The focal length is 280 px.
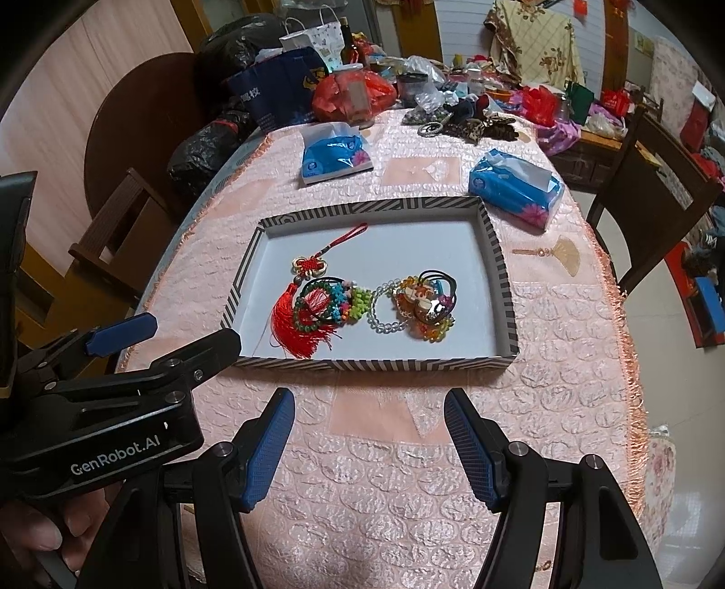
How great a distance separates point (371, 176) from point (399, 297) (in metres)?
0.28

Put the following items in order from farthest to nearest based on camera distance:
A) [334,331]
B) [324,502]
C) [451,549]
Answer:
[334,331] > [324,502] > [451,549]

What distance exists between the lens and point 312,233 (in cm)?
39.9

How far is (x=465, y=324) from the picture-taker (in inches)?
11.27

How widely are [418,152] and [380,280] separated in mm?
324

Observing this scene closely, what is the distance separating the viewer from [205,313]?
1.235 ft

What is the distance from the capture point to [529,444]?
21.5cm

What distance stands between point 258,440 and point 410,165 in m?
0.50

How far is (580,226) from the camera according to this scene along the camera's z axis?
317 mm

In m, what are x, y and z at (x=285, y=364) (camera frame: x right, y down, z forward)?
(-0.084, 0.046, 0.287)

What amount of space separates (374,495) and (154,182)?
3.700ft

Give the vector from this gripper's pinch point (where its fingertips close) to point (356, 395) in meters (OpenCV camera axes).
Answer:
(-0.009, 0.038, 0.147)

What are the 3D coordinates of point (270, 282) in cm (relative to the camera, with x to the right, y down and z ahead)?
(-13.0, -5.5, 37.1)

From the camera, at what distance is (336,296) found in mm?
321

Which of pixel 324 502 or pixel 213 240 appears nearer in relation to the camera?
pixel 324 502

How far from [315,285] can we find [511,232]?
0.28m

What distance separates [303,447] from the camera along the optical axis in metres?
0.26

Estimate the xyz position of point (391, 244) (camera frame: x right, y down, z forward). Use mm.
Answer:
(36, -101, 358)

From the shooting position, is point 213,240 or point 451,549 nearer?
point 451,549

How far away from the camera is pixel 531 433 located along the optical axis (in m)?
0.22

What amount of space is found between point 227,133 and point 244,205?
1.966 feet

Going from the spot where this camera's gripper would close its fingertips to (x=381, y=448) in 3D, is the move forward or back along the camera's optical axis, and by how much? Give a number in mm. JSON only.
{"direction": "forward", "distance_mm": 117}

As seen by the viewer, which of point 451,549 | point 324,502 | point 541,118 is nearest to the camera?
point 451,549

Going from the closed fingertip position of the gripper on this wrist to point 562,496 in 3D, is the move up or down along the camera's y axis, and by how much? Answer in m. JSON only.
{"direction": "down", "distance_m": 0.021}

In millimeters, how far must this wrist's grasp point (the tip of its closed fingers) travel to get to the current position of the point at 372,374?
155

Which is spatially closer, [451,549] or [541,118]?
[451,549]

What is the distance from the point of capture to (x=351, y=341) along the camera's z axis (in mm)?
305
